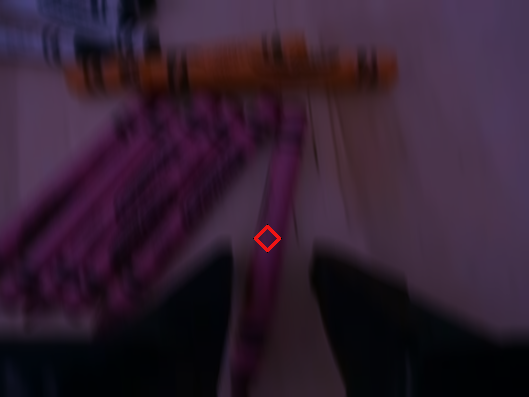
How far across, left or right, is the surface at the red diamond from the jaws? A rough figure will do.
left: 5 millimetres
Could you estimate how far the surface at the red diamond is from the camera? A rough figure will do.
107 millimetres
